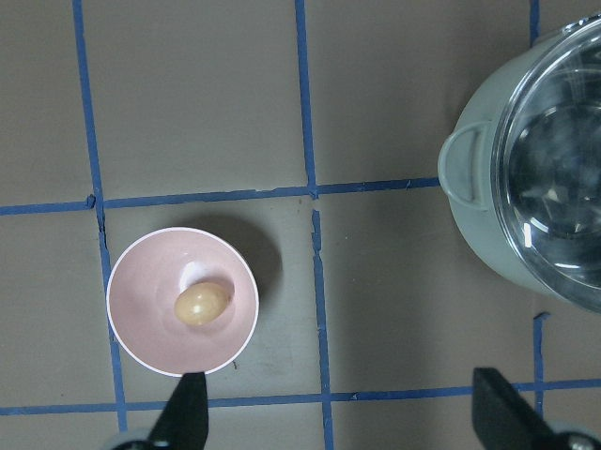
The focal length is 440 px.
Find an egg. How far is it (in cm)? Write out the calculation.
Pixel: (203, 304)
Edges: (180, 320), (228, 282)
Size in pixels = √((228 - 180)² + (320 - 282)²) = 61 px
Real size ≈ 6.3 cm
Depth = focal length · real size / size in pixels = 440 · 6.3 / 61 = 45.4 cm
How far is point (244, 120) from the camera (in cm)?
47.3
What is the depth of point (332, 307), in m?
0.489
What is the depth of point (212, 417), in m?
0.507
